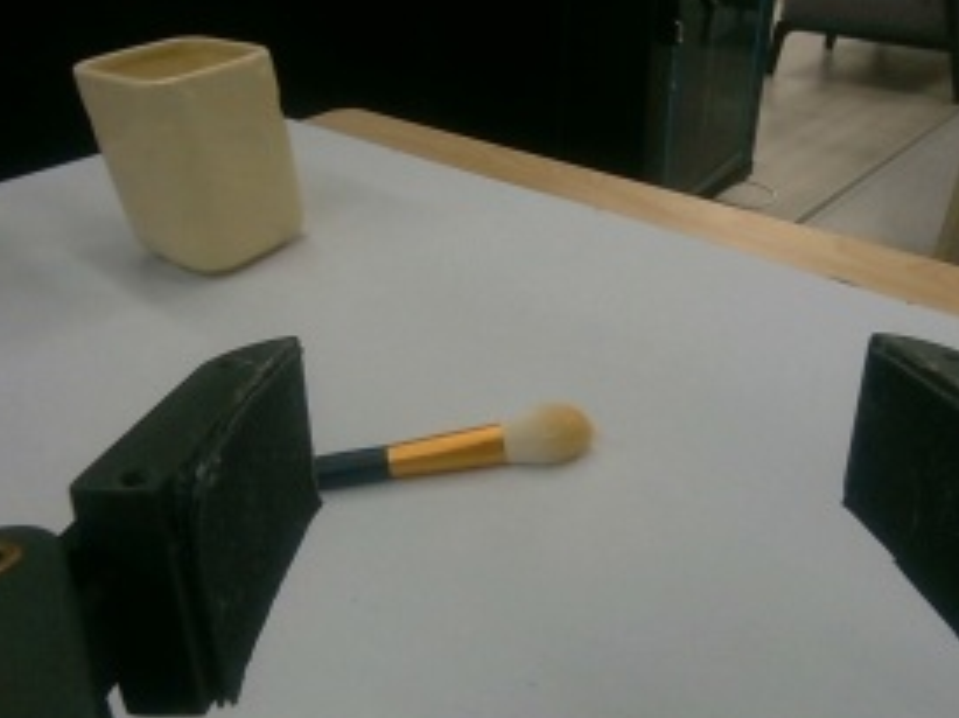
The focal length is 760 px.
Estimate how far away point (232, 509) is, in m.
0.079
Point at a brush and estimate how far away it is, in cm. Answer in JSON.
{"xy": [463, 450], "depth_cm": 29.8}
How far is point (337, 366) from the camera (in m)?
0.366
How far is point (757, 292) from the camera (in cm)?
40.9
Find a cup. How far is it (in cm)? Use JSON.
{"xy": [194, 148], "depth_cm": 39.5}
